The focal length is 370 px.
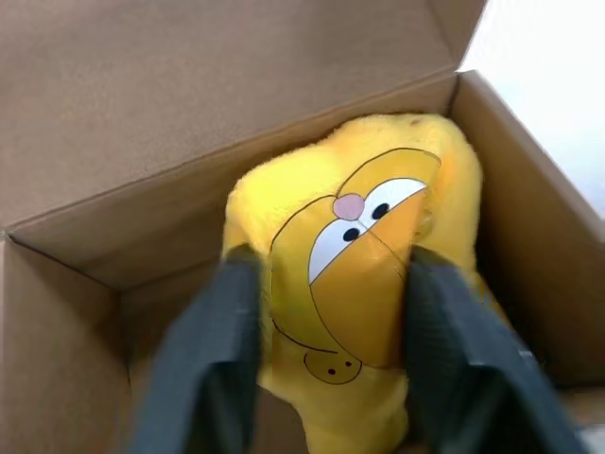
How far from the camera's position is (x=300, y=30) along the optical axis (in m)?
0.107

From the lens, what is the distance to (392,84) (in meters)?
0.103

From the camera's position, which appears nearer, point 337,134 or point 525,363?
point 525,363

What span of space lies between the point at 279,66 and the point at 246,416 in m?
0.090

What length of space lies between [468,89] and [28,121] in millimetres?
131

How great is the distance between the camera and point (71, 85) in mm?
112

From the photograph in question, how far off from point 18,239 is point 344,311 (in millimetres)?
101

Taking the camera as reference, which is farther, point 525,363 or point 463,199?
point 463,199

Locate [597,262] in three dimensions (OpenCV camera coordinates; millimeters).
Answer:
(69, 8, 85)

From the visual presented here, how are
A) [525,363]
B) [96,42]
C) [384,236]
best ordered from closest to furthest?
1. [525,363]
2. [384,236]
3. [96,42]

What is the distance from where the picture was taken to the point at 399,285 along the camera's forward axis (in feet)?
0.272

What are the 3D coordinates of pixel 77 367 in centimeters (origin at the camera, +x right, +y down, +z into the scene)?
(-7.3, 4.6, 12.1)

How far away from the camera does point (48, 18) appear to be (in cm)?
11.7

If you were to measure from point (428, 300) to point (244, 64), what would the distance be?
0.270 ft

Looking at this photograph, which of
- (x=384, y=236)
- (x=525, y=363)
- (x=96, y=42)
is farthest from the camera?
(x=96, y=42)

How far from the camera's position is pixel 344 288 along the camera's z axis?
84 mm

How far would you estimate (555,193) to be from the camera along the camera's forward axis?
0.093 meters

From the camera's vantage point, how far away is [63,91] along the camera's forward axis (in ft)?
0.368

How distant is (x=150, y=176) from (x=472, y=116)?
9.5 cm

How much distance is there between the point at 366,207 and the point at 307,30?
0.058 metres

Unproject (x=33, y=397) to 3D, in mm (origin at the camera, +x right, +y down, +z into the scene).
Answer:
(-72, 46, 99)

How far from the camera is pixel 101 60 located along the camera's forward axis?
112 millimetres
